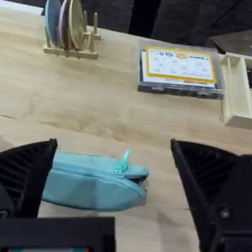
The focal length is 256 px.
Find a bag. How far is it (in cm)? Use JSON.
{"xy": [88, 182], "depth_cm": 38.2}
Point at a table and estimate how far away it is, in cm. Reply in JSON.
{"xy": [60, 105], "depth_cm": 54.1}
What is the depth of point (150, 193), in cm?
46.7
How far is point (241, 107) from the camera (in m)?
0.55
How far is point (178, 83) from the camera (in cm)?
56.0
